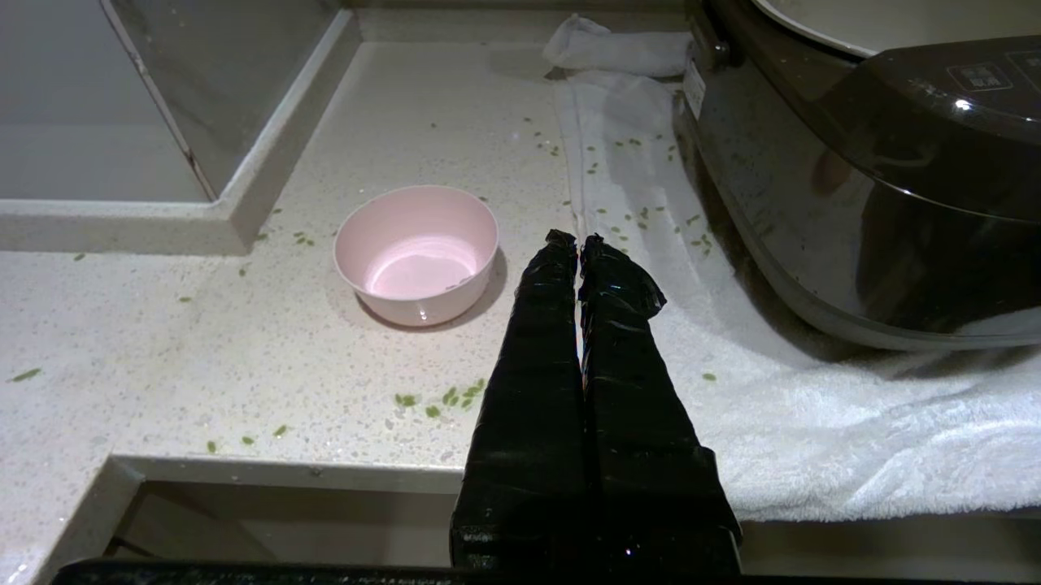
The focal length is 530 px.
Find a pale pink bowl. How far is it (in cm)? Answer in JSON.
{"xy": [417, 240], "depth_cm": 44.6}
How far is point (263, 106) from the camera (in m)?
0.495
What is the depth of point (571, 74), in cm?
65.0
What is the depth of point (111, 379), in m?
0.357
